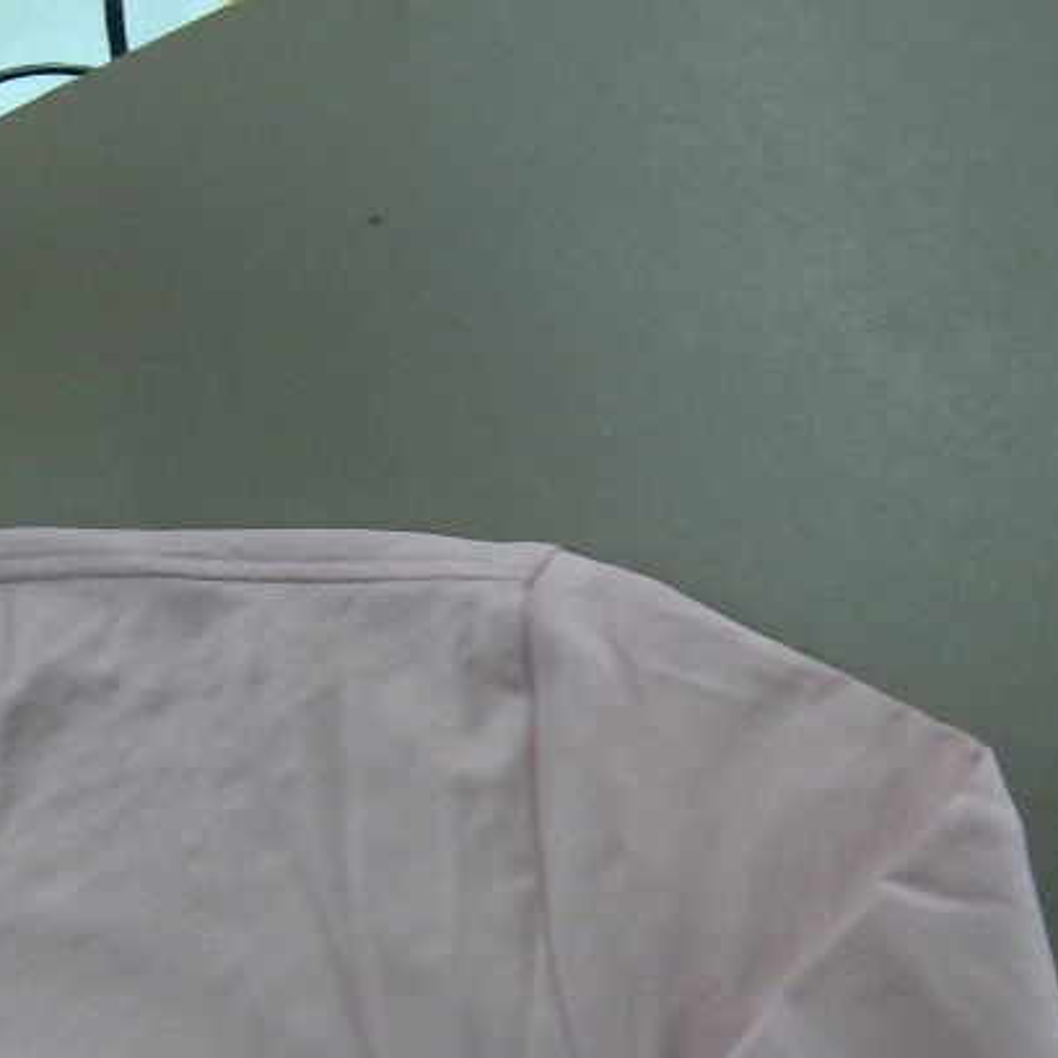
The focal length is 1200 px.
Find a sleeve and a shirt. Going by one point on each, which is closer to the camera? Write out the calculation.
Sleeve: at (807, 978), depth: about 18.5 cm
Shirt: at (252, 882), depth: about 23.3 cm
Comparison: 18.5 < 23.3
Closer: sleeve
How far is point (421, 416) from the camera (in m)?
0.255
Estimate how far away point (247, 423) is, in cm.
26.4
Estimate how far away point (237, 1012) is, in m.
0.226
